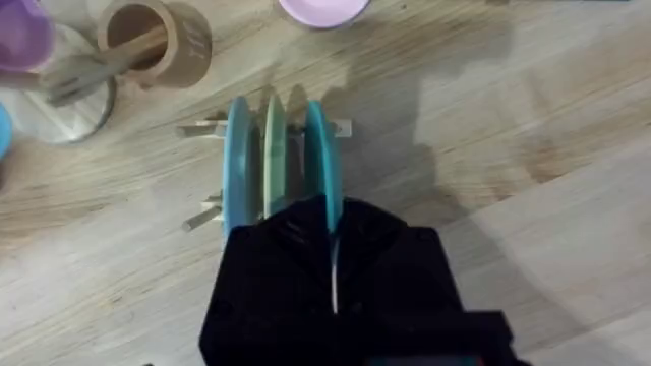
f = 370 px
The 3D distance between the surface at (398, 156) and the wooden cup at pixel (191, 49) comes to 7.1in.
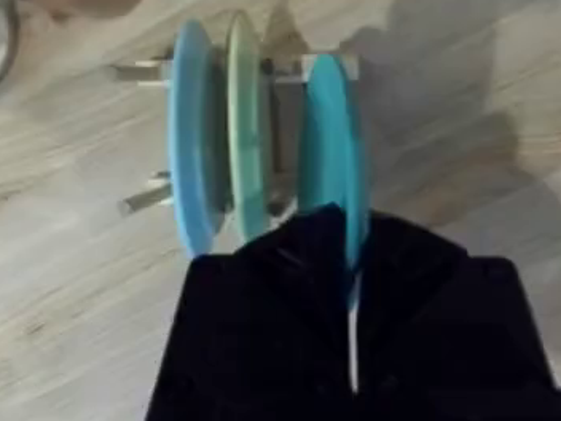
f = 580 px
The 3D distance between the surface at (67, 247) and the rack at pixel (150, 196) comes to 3.5in.
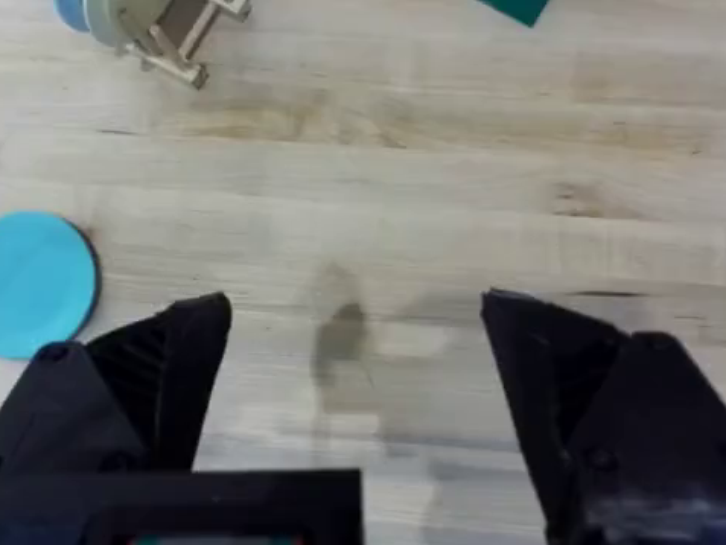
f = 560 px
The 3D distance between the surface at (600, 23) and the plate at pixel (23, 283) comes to 19.8in.
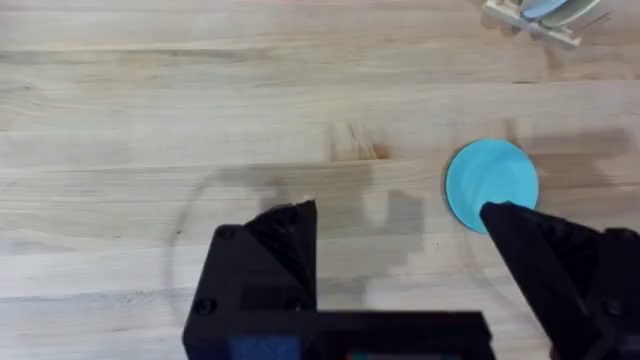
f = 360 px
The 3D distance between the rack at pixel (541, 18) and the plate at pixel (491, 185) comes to 8.0in.
